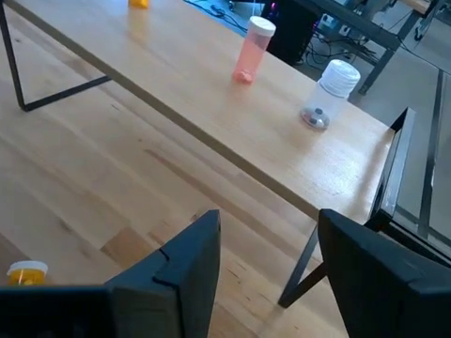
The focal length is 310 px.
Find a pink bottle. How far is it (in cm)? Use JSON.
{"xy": [261, 27], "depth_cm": 28.2}
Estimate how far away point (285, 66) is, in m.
0.39
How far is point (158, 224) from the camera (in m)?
0.34
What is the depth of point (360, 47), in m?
3.10
